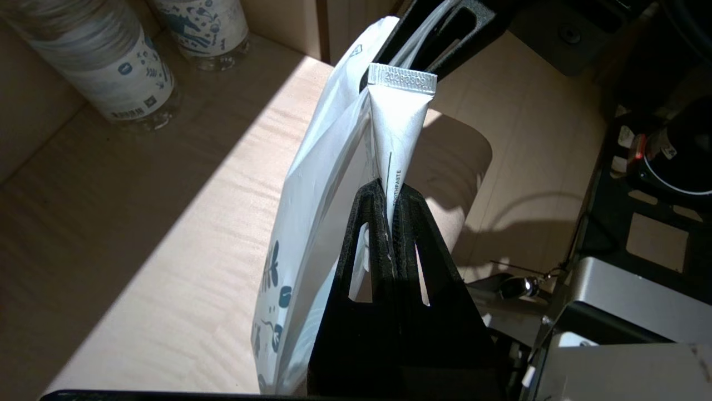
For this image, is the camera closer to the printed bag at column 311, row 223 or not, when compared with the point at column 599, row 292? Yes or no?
yes

